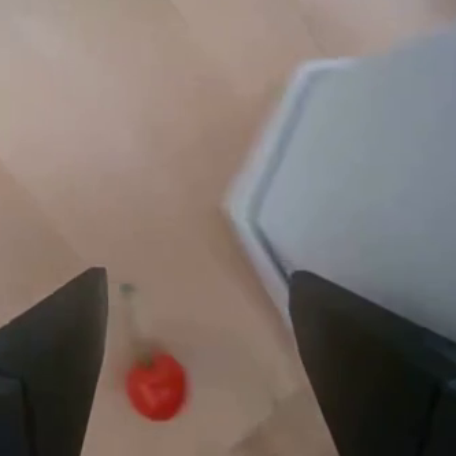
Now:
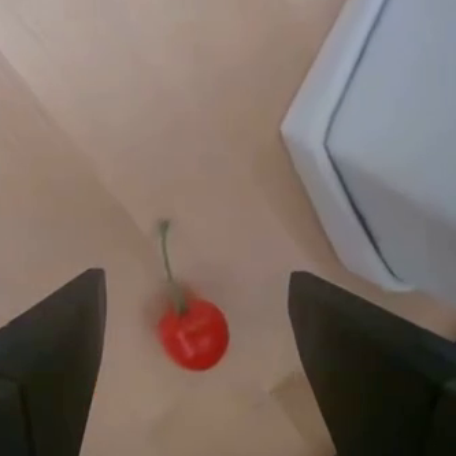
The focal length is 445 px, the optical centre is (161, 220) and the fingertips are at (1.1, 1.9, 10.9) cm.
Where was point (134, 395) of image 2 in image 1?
[101, 443]
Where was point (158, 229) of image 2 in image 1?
[123, 291]
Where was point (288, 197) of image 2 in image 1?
[236, 261]
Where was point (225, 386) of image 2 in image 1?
[186, 437]
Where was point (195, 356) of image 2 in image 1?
[156, 407]
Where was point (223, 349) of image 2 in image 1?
[183, 400]
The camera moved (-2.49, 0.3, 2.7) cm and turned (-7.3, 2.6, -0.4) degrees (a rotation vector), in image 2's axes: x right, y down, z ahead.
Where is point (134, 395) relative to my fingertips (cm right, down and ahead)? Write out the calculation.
Match in image 1: (101, 443)
Lens distortion: small
Without the rotation = (101, 443) rotated by (7.3, -2.6, 0.4) degrees = (83, 377)
Disparity in x = 83 − 134 = -51 px
Pixels from centre = 83 − 161 = -78 px
Depth = (focal length × move right − pixels from centre × move ahead) / disparity = (445 × (-2.49) − (-78) × 2.7) / (-51) = (-1108.05 − (-210.6)) / (-51) = -897.45 / (-51) = 17.6 cm
Right of the camera = (x − centre x) × depth / focal length = (134 − 161) × 17.6 / 445 = -1.1 cm
Down from the camera = (y − centre y) × depth / focal length = (395 − 220) × 17.6 / 445 = 6.9 cm
Offset = (right, down, depth) − fingertips = (-1.1, 6.9, 17.6) − (1.1, 1.9, 10.9) = (-2.2, 5.0, 6.7) cm
If I closed now, would that point be between the fingertips? no
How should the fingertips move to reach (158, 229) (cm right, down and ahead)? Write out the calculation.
Match in image 1: (123, 291)
Lens distortion: small
Without the rotation = (123, 291) rotated by (7.3, -2.6, 0.4) degrees = (103, 234)
Disparity in x = 103 − 158 = -55 px
Pixels from centre = 103 − 161 = -58 px
Depth = (focal length × move right − pixels from centre × move ahead) / disparity = (445 × (-2.49) − (-58) × 2.7) / (-55) = (-1108.05 − (-156.6)) / (-55) = -951.45 / (-55) = 17.3 cm
Right of the camera = (x − centre x) × depth / focal length = (158 − 161) × 17.3 / 445 = -0.1 cm
Down from the camera = (y − centre y) × depth / focal length = (229 − 220) × 17.3 / 445 = 0.3 cm
Offset = (right, down, depth) − fingertips = (-0.1, 0.3, 17.3) − (1.1, 1.9, 10.9) = (-1.2, -1.6, 6.4) cm
If I closed now, would that point be between the fingertips? no
